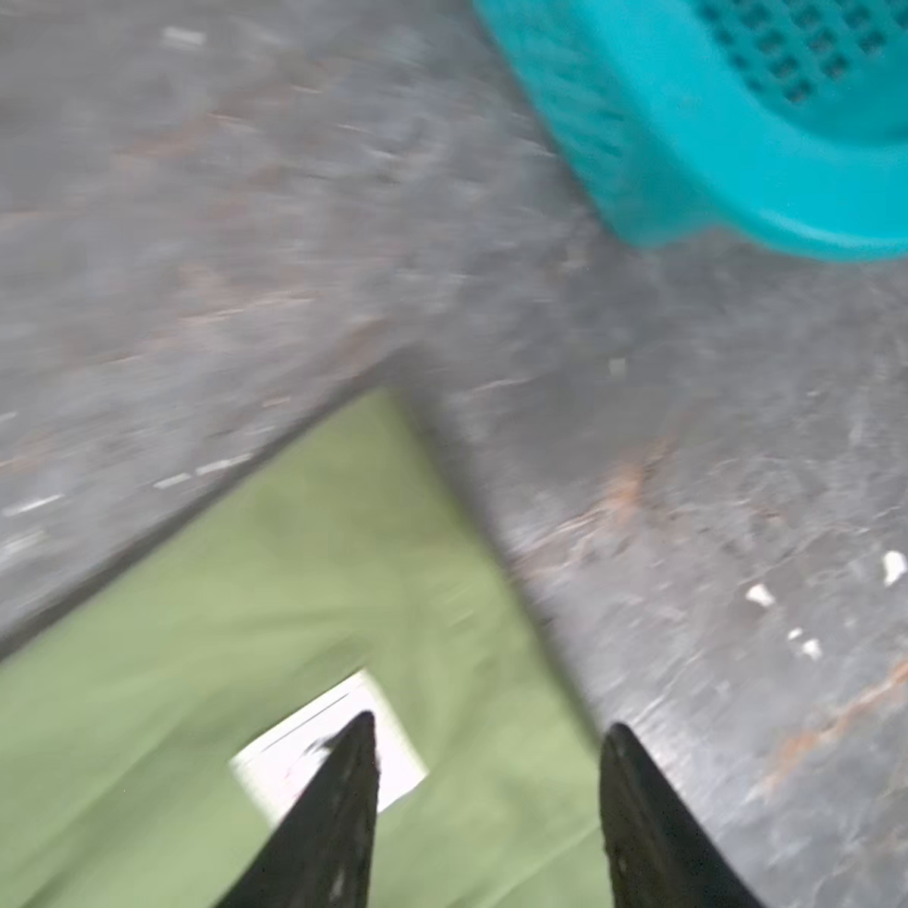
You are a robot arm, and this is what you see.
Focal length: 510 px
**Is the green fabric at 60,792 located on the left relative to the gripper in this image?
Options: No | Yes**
Yes

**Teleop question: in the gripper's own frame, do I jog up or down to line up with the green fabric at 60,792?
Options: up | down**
down

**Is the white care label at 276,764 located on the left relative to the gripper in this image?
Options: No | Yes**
Yes

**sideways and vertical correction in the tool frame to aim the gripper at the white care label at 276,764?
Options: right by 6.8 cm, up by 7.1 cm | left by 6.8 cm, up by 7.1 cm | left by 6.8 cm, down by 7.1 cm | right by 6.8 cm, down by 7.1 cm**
left by 6.8 cm, down by 7.1 cm

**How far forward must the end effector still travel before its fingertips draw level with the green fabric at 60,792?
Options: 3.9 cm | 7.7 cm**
3.9 cm

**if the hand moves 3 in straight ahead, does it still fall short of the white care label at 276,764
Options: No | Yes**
No

